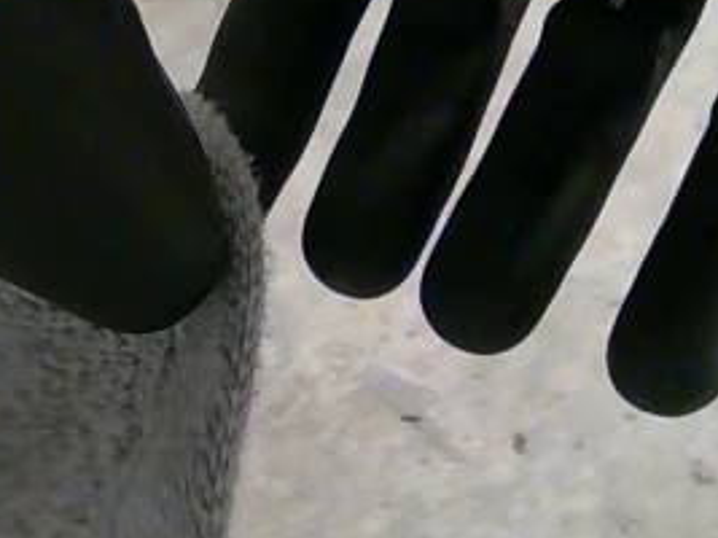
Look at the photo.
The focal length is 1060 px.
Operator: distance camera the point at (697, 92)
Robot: 27 inches
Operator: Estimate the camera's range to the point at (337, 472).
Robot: 23 inches
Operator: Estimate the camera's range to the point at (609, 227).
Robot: 26 inches
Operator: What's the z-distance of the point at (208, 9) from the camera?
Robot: 27 inches
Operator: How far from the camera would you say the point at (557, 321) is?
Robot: 25 inches
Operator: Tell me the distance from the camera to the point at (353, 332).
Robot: 24 inches
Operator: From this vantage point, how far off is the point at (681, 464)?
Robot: 24 inches
